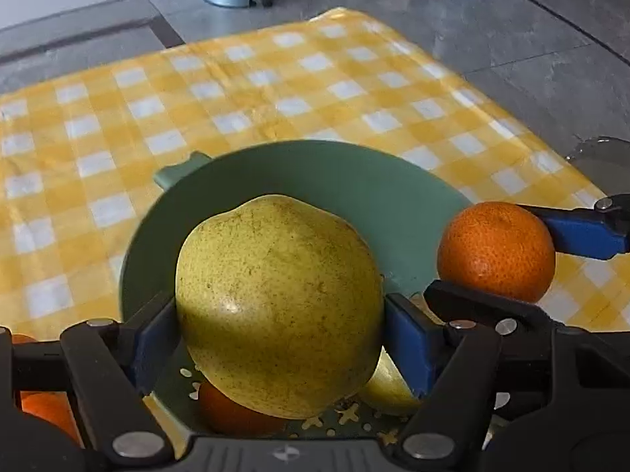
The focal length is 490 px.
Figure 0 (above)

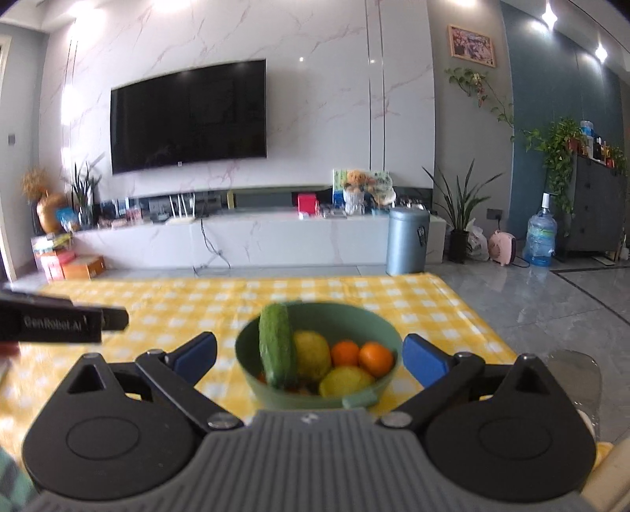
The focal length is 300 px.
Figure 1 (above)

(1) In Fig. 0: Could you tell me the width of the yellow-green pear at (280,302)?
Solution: 5.7 centimeters
